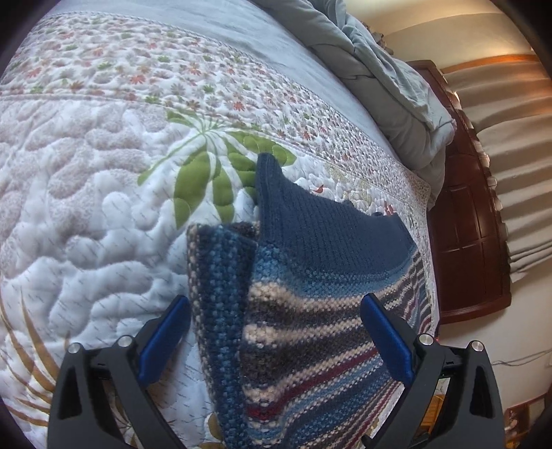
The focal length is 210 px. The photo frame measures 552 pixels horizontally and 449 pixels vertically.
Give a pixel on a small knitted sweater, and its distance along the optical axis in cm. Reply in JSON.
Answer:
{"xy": [311, 294], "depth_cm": 12.6}

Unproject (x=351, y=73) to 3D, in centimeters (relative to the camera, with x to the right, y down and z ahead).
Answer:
(22.7, -48.2, 46.6)

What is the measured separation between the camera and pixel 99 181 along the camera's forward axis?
7.7cm

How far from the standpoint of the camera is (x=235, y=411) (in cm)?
7.6

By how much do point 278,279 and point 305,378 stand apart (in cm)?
6.7

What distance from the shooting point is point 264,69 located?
0.762ft

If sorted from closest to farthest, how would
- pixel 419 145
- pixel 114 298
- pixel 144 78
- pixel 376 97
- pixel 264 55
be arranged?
pixel 114 298 < pixel 144 78 < pixel 264 55 < pixel 376 97 < pixel 419 145

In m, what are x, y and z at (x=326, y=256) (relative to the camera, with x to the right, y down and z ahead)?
(0.038, 0.016, 0.151)

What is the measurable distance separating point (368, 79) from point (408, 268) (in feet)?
1.85

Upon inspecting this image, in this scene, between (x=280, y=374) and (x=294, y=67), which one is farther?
(x=294, y=67)

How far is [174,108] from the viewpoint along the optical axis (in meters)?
0.12

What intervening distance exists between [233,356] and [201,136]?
13.9 cm

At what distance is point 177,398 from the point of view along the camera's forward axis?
76mm

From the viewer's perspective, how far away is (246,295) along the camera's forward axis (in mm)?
97

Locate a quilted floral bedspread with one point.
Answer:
[86,207]

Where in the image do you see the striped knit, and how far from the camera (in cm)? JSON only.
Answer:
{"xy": [311, 311], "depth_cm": 12.2}

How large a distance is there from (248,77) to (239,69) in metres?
0.02

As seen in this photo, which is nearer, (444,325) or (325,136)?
(325,136)

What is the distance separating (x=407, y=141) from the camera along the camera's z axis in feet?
2.06

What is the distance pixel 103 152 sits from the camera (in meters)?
0.08
